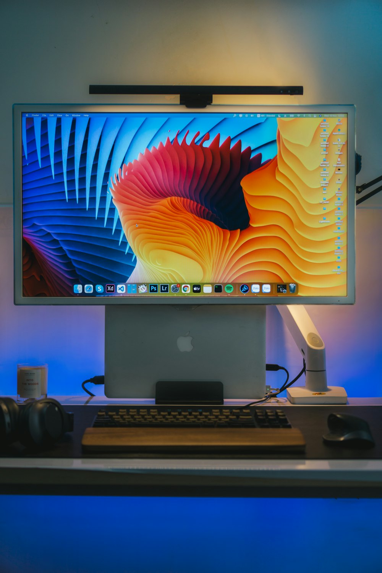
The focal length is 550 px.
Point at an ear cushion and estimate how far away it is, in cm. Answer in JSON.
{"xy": [41, 423], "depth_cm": 83.8}
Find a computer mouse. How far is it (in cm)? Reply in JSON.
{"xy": [348, 431], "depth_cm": 86.0}
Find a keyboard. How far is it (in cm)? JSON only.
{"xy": [191, 429], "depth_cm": 85.9}
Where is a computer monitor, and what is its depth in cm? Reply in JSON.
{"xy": [185, 227], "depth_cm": 108.5}
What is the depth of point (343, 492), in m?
0.772
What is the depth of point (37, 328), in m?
1.384
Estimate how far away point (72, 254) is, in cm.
109.3
